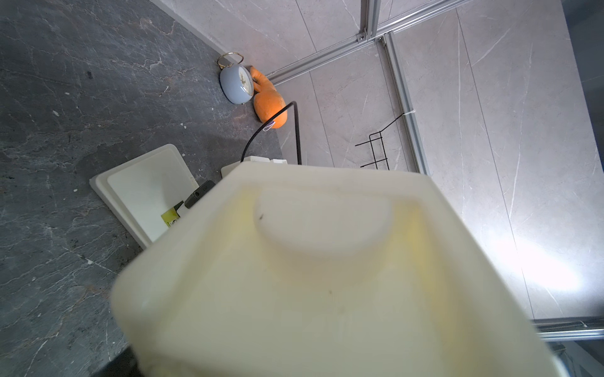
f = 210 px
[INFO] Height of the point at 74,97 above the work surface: 0.0 centimetres
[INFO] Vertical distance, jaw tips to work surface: 23.2 centimetres
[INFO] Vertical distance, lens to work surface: 27.1 centimetres
